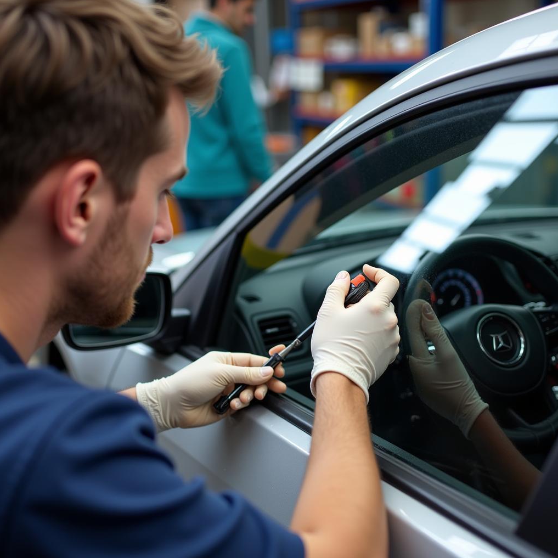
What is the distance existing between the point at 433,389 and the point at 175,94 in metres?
0.66

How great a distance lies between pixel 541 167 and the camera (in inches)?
96.4

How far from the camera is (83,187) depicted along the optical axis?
836 millimetres

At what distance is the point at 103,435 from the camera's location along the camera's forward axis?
73cm

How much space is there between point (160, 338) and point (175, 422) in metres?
0.26

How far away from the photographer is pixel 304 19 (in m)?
6.31

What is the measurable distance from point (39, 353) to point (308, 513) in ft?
7.35

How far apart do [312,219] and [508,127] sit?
0.62 metres

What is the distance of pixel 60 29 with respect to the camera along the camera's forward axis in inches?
32.1

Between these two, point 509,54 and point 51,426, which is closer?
point 51,426

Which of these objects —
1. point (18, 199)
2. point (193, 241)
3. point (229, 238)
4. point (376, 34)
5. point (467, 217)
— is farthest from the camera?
point (376, 34)

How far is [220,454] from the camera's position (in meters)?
1.29

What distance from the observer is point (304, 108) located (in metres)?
6.44

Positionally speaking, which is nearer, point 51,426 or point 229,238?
point 51,426

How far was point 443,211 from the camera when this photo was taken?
3.91ft

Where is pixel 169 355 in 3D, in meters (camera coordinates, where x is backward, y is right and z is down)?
(-1.56, -0.27, 0.19)

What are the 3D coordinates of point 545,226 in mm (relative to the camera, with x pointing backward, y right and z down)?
(-2002, 844, -165)

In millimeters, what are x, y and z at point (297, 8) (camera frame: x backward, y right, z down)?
(-6221, 184, -2665)

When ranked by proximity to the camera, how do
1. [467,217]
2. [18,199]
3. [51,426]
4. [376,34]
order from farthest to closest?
[376,34] > [467,217] > [18,199] > [51,426]

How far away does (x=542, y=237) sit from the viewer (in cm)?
180

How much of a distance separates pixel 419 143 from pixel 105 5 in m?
0.59

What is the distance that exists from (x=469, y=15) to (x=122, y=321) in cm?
441

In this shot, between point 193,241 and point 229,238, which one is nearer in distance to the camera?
point 229,238
